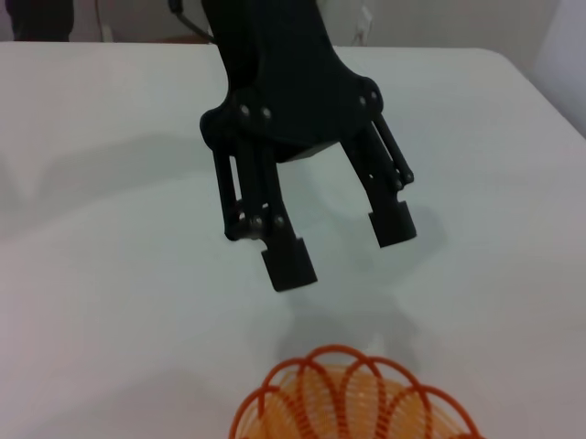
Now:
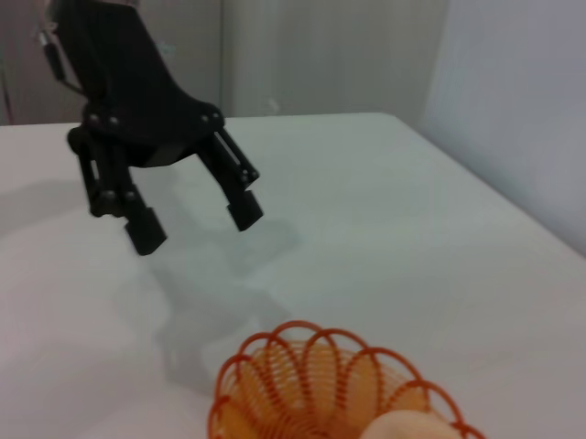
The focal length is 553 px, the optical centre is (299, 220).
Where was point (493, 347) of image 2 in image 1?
[574, 383]
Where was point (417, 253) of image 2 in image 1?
[500, 248]
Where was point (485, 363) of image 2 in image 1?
[560, 404]
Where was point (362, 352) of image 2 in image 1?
[410, 389]
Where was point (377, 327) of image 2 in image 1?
[437, 342]
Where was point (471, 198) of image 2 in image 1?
[577, 178]
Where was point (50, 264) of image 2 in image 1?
[89, 225]
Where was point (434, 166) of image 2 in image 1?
[539, 131]
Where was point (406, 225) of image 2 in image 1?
[493, 209]
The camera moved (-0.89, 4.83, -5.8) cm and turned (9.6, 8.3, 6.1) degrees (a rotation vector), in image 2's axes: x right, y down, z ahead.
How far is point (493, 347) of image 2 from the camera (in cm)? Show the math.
Match in image 1: (574, 383)
Lens distortion: small
With the camera's turn undone = (574, 383) rotated by (-9.6, -8.3, -6.1) degrees = (513, 449)
Disparity in y = 449 - 347 = 102 px
Pixels from centre = 449 - 220 = 229 px
Depth = (focal length · move down - pixels from centre · move ahead) / disparity = (553 · 4.83 - 229 · (-5.8)) / 102 = (2670.99 - (-1328.2)) / 102 = 3999.19 / 102 = 39.2 cm
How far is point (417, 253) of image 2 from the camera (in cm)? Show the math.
Match in image 1: (500, 248)
Lens distortion: small
With the camera's turn undone = (500, 248) rotated by (-9.6, -8.3, -6.1) degrees = (423, 322)
Disparity in y = 322 - 253 = 69 px
Pixels from centre = 322 - 220 = 102 px
Depth = (focal length · move down - pixels from centre · move ahead) / disparity = (553 · 4.83 - 102 · (-5.8)) / 69 = (2670.99 - (-591.6)) / 69 = 3262.59 / 69 = 47.3 cm
